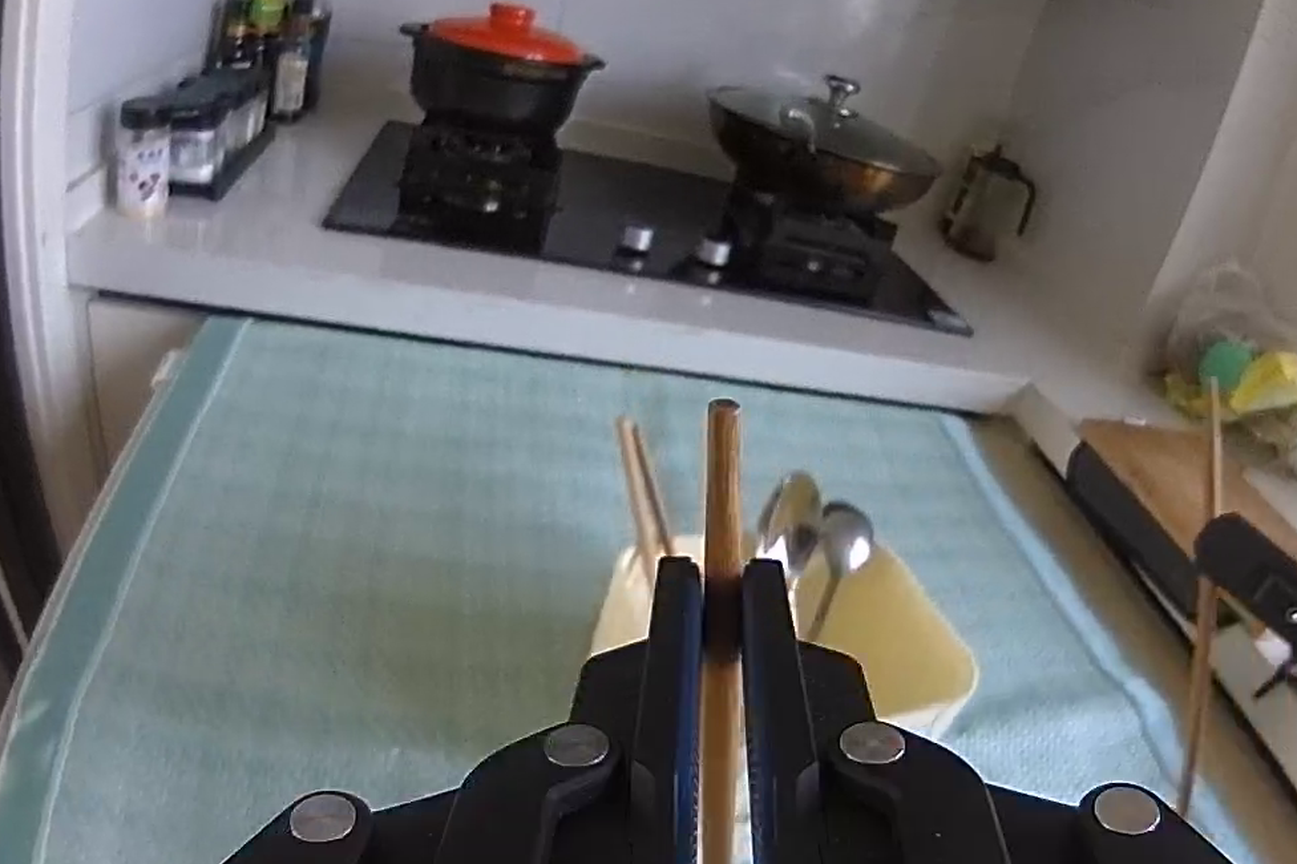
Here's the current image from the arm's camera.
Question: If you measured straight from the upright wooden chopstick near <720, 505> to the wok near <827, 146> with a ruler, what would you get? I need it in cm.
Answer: 81.9 centimetres.

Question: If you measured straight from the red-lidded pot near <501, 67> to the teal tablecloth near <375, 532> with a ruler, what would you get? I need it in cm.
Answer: 54.6 centimetres.

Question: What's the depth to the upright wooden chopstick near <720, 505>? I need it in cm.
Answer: 14.3 centimetres.

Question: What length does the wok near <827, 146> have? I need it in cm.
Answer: 29.6 centimetres.

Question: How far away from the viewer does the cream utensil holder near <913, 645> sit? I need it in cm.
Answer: 40.4 centimetres.

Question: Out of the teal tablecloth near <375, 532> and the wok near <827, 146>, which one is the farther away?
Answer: The wok.

